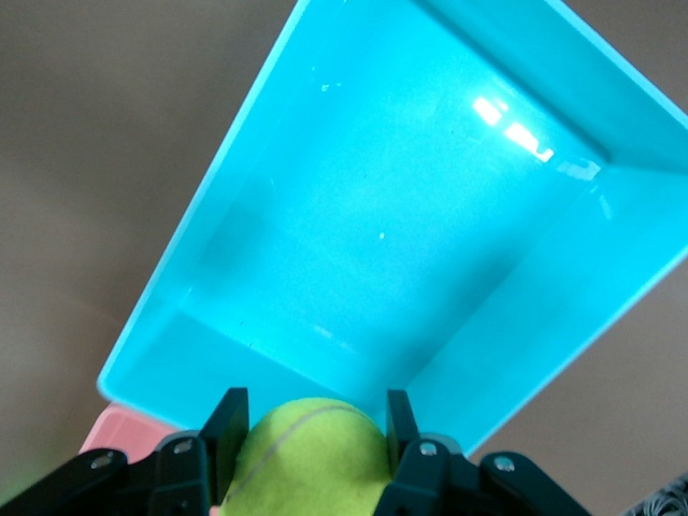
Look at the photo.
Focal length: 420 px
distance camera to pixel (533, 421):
417 millimeters
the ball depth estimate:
129 millimeters
